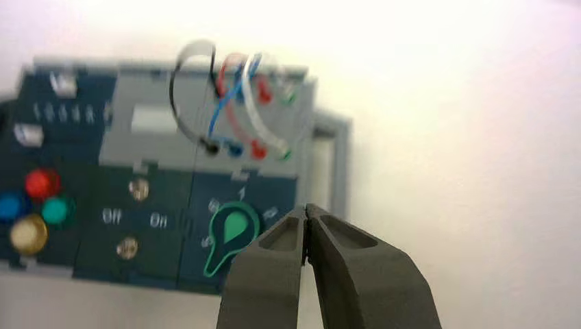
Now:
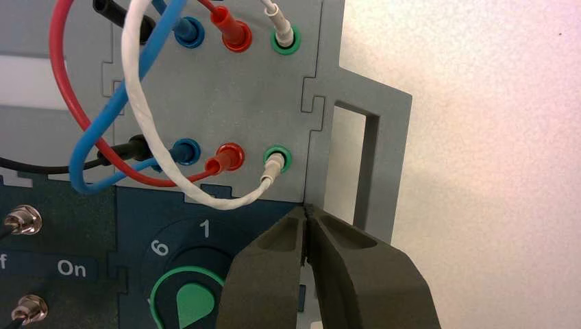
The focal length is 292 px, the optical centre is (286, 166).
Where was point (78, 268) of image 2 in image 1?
[162, 220]
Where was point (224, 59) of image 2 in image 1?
[259, 108]
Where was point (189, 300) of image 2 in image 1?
[232, 223]
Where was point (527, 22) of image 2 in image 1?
[406, 98]
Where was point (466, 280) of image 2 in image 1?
[402, 240]
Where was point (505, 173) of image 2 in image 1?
[411, 172]
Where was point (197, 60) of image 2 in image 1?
[246, 109]
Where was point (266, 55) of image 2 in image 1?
[278, 106]
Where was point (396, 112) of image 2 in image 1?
[341, 130]
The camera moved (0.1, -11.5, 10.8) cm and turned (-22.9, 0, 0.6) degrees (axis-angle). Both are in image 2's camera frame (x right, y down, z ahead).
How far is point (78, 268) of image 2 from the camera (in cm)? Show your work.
In image 1: (162, 220)
Lens distortion: small
With the camera's turn undone = (162, 220) rotated by (22.9, 0, -0.6) degrees = (161, 103)
Shift in y = 103 - 268 = -165 px
Pixels from centre = 103 - 166 = -63 px
Depth = (focal length * move down - pixels from centre * move ahead) / shift = (292 * (-11.5) - (-63) * 10.8) / (-165) = (-3358 - (-680.4)) / (-165) = -2677.6 / (-165) = 16.2 cm
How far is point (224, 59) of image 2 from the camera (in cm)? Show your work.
In image 1: (259, 108)
Lens distortion: small
With the camera's turn undone = (259, 108) rotated by (22.9, 0, -0.6) degrees = (253, -32)
Shift in y = -32 - 59 = -91 px
Pixels from centre = -32 - 166 = -198 px
Depth = (focal length * move down - pixels from centre * move ahead) / shift = (292 * (-11.5) - (-198) * 10.8) / (-91) = (-3358 - (-2138.4)) / (-91) = -1219.6 / (-91) = 13.4 cm
